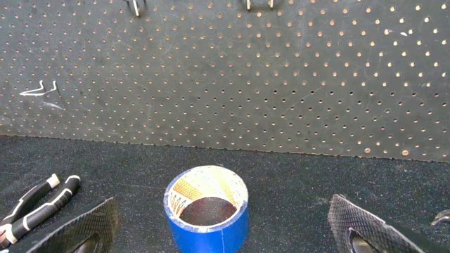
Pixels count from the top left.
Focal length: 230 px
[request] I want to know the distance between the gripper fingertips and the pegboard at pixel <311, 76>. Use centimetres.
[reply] 26.4cm
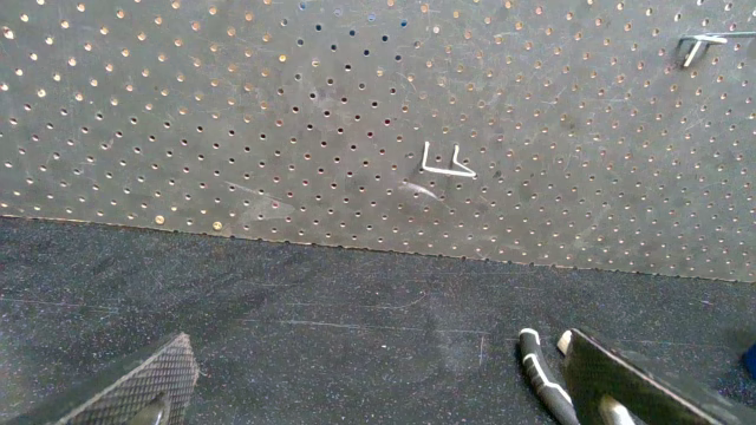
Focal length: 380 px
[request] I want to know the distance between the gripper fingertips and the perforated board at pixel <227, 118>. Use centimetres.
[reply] 27.5cm
